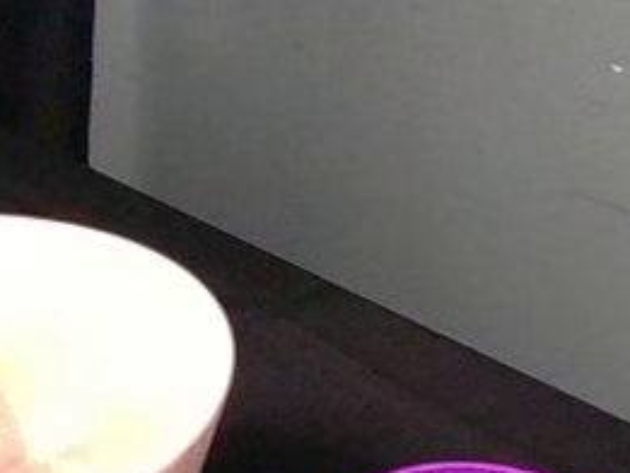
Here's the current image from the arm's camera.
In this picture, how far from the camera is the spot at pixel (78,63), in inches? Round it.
33 in
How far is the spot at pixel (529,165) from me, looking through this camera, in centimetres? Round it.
67 cm
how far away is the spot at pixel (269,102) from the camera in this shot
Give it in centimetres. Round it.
81 cm
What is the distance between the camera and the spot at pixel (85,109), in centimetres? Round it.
87 cm
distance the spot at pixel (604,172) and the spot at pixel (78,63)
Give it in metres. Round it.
0.46 m
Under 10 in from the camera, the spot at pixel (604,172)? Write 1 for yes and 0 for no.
0
